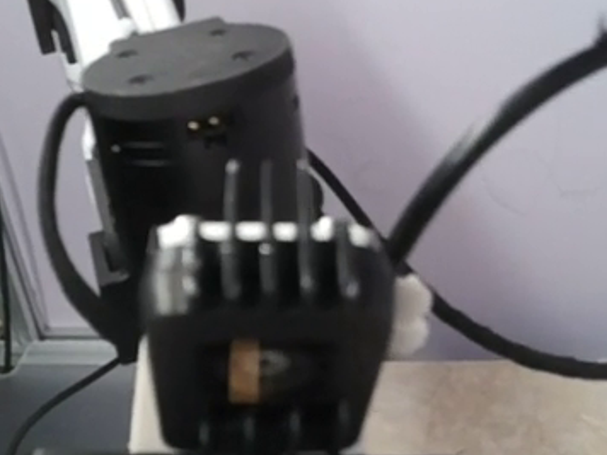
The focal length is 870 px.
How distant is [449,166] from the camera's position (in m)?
0.141

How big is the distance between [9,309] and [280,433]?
0.677m

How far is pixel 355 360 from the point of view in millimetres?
123

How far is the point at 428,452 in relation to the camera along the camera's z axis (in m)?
0.635

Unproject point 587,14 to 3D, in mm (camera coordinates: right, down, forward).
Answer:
(209, -157, 624)

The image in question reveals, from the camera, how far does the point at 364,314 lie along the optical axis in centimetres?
11.4

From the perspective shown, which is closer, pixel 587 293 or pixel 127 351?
pixel 127 351

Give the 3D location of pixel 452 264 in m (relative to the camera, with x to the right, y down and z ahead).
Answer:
(0.127, 0.032, 0.741)

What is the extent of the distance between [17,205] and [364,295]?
70.6 centimetres

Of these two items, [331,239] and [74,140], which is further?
[74,140]

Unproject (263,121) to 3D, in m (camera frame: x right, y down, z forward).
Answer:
(-0.010, -0.026, 0.211)

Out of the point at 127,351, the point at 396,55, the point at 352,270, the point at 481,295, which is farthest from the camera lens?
the point at 481,295

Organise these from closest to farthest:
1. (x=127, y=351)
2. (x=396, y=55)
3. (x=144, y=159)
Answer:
1. (x=144, y=159)
2. (x=127, y=351)
3. (x=396, y=55)

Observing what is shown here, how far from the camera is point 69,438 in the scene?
68.7 cm

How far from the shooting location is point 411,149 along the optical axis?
0.694m

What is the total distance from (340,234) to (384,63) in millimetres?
563

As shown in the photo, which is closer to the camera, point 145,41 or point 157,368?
point 157,368

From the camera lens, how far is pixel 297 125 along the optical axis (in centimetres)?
22.4

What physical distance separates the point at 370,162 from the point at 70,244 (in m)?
0.286

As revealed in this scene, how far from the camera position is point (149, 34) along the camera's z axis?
0.254m

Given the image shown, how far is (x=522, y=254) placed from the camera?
728mm

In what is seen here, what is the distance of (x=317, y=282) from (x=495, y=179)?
607 millimetres

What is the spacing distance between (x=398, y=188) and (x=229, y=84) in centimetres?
51.9
